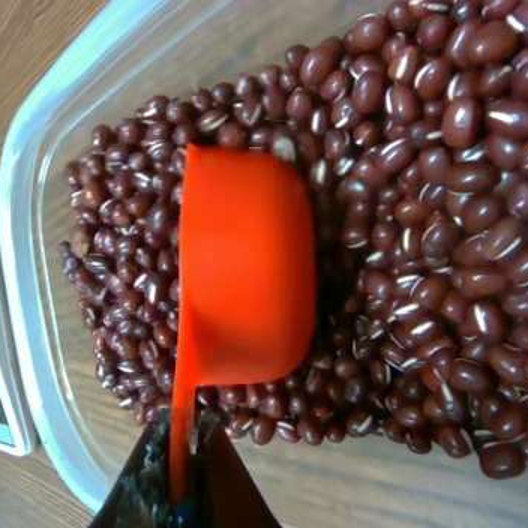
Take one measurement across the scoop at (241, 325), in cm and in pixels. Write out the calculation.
Real size ≈ 2.8 cm
Opposite edges: (178, 323), (313, 329)
Size in pixels = sqrt((313 - 178)^2 + (329 - 323)^2) = 135 px
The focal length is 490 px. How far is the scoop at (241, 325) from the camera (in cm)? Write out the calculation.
Depth = focal length * real size / size in pixels = 490 * 2.8 / 135 = 10.2 cm
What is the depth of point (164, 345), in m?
0.128
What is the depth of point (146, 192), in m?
0.125
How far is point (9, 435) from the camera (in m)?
0.333
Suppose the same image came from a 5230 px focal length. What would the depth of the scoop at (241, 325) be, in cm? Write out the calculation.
Depth = focal length * real size / size in pixels = 5230 * 2.8 / 135 = 108.5 cm
